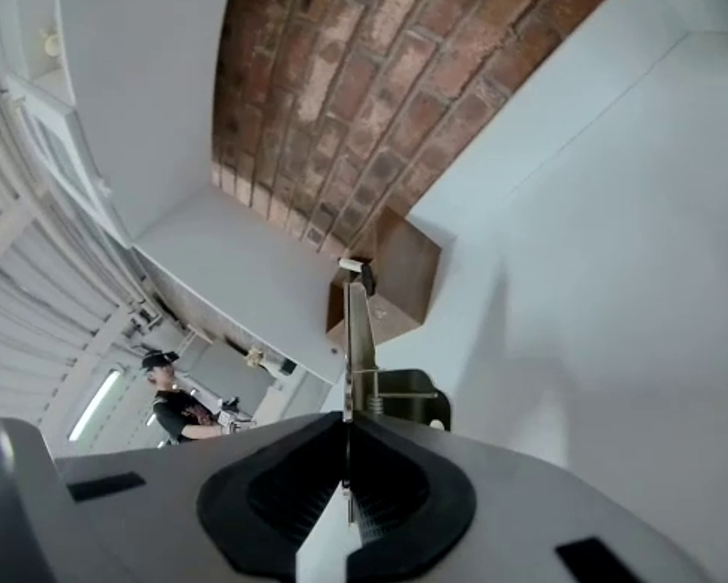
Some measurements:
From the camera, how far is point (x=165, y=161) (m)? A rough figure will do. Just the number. 0.30
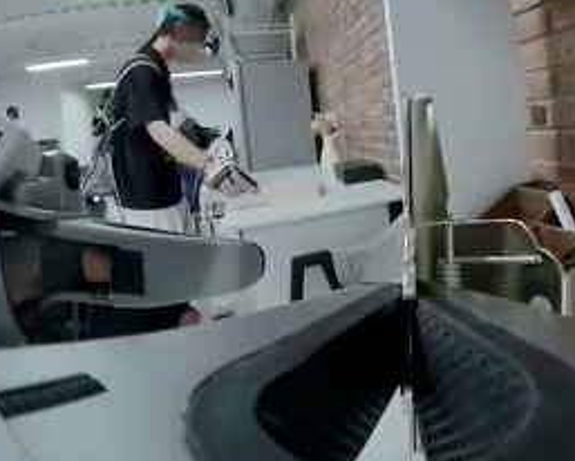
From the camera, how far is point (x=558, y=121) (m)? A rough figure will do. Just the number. 0.44
